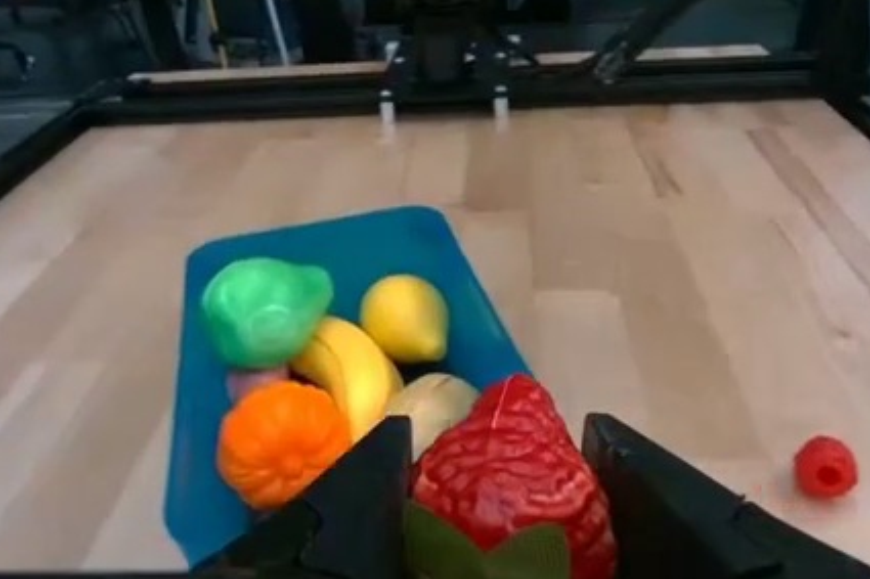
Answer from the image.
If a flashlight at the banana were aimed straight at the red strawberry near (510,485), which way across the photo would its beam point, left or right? right
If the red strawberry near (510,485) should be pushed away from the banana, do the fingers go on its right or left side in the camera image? left
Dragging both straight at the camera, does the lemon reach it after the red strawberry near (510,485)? yes
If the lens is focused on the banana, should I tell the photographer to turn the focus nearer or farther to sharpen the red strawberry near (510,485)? nearer
